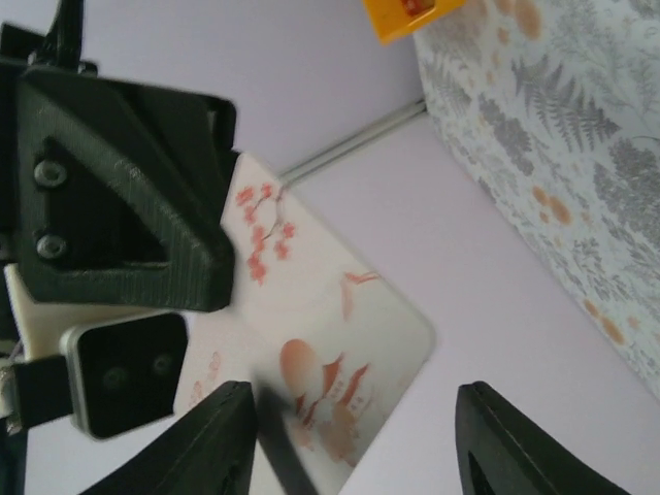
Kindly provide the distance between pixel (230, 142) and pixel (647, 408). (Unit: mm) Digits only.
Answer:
626
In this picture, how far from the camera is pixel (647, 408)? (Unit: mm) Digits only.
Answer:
545
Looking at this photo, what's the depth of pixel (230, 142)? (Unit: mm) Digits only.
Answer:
180
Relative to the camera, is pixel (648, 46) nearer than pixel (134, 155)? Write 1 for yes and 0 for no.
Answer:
0
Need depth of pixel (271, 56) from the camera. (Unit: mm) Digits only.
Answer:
741
